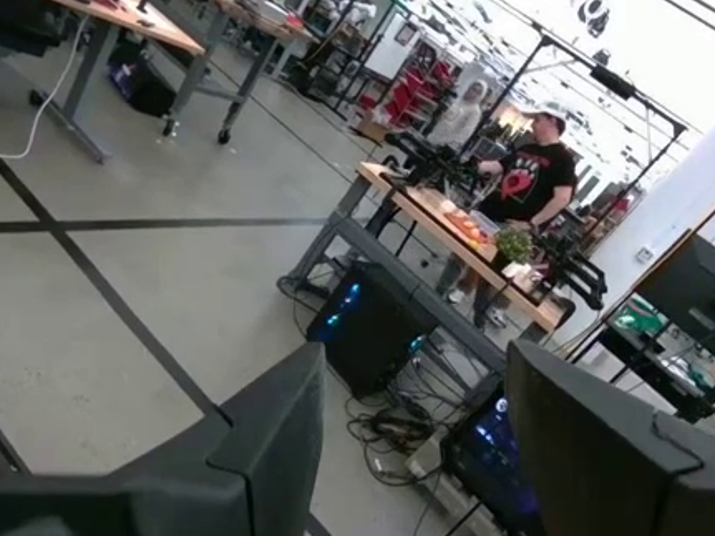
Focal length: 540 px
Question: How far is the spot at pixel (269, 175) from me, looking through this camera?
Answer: Depth: 430 centimetres.

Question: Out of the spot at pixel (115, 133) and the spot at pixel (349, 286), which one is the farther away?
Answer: The farther one is the spot at pixel (115, 133).

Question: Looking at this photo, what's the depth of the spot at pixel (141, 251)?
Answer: Approximately 254 centimetres.

